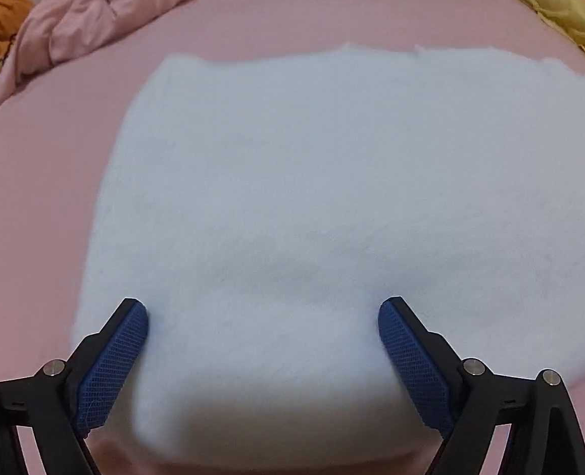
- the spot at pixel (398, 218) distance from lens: 5.4 in
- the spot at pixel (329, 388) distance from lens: 4.1 in
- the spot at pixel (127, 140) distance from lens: 6.2 in
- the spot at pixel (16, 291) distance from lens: 5.3 in
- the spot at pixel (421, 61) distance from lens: 9.1 in
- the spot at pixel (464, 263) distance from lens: 4.9 in
